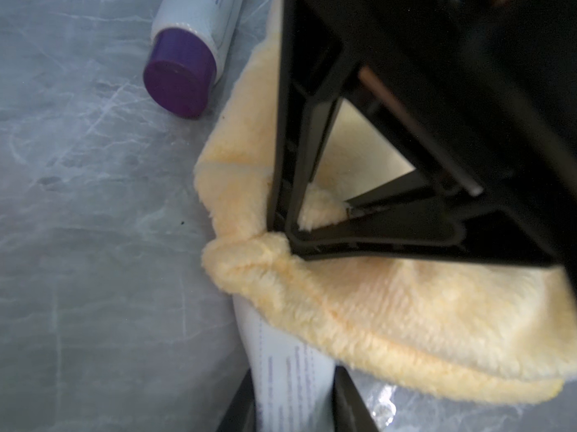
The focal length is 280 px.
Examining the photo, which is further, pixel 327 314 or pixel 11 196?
pixel 11 196

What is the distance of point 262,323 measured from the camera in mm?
86

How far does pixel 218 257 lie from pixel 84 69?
112 millimetres

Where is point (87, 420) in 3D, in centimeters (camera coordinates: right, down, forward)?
(-6.1, 5.8, 8.5)

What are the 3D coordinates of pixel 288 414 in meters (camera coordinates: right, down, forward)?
(0.000, 0.052, 0.076)

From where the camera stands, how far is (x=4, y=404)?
0.084 m

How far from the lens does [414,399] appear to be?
97 millimetres

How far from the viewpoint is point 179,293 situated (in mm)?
101

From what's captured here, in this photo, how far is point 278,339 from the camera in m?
0.084

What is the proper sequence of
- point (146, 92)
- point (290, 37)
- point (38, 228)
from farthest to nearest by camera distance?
point (146, 92), point (38, 228), point (290, 37)

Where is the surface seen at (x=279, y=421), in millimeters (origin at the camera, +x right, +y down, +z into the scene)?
(-2, 54, 76)

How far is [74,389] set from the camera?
0.087 meters

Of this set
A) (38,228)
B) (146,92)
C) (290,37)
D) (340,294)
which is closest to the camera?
(290,37)

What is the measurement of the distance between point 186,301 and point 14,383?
52 mm

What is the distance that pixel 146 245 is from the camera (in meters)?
0.106

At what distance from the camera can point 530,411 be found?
0.100 metres

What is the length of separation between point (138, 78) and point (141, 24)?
0.112 ft

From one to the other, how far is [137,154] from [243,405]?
0.099 m

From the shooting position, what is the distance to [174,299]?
0.100m

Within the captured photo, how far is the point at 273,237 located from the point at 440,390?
0.071m

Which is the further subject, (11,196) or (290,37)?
(11,196)

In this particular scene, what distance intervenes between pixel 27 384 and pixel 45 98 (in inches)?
4.14

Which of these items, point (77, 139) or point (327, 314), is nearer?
point (327, 314)
